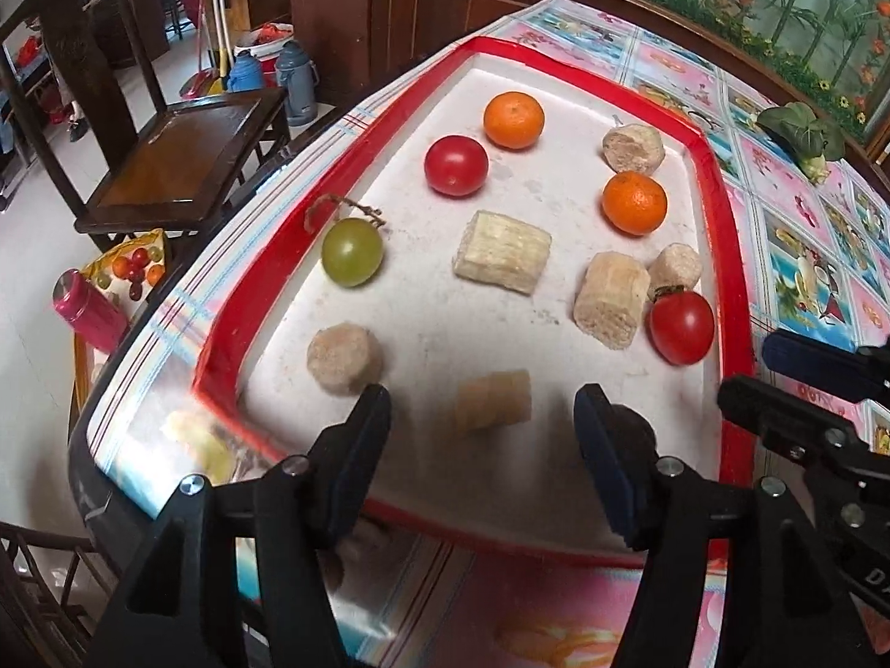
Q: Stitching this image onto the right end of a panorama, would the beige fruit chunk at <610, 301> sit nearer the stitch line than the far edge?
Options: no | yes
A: no
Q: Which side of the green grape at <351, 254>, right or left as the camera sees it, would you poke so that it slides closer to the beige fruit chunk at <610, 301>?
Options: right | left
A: left
